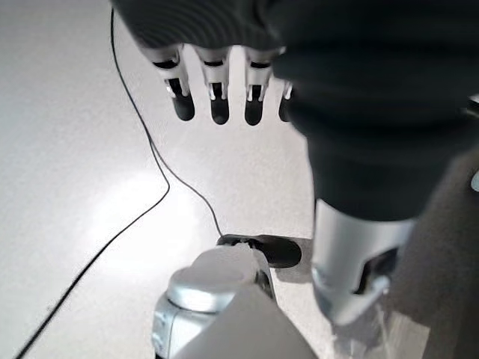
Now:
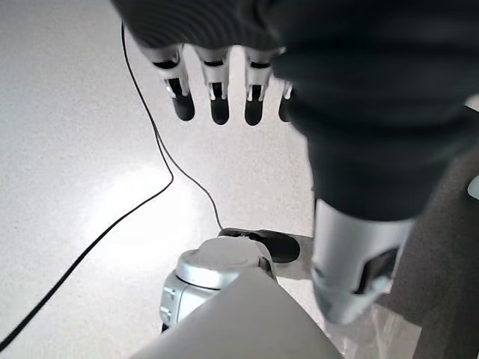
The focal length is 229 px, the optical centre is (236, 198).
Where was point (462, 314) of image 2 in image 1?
[470, 312]
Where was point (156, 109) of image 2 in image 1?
[149, 115]
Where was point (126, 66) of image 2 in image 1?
[117, 73]
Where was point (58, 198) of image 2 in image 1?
[53, 211]
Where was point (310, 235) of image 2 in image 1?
[311, 237]
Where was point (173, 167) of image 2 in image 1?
[168, 174]
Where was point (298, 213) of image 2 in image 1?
[298, 216]
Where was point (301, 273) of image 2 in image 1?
[303, 277]
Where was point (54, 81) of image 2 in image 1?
[44, 91]
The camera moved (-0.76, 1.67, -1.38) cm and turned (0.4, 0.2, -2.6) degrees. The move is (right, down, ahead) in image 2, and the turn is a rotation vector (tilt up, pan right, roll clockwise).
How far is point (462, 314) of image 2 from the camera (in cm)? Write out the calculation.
Same point in image 1: (470, 312)
Lens distortion: too large to triangulate
Depth ≈ 54.6 cm
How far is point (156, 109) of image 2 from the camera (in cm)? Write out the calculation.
Same point in image 1: (149, 115)
Lens distortion: small
Without the rotation = (149, 115) rotated by (-0.4, -0.2, 2.6) degrees = (152, 113)
Disparity in x = 152 − 156 = -4 px, too small to triangulate
Depth ≈ 68.4 cm
